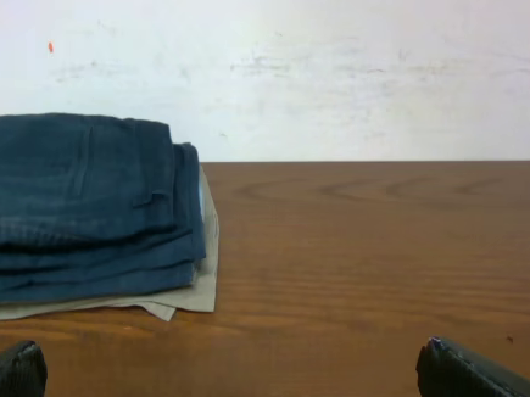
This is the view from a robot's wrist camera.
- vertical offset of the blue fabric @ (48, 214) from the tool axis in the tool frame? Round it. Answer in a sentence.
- It's 6 centimetres down.
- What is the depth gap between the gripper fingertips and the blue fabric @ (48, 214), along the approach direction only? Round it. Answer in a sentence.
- I'd say 21 centimetres.
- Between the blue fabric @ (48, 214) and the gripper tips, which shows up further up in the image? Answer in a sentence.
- The blue fabric @ (48, 214) is further up in the image.
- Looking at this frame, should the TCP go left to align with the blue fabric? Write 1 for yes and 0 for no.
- 1
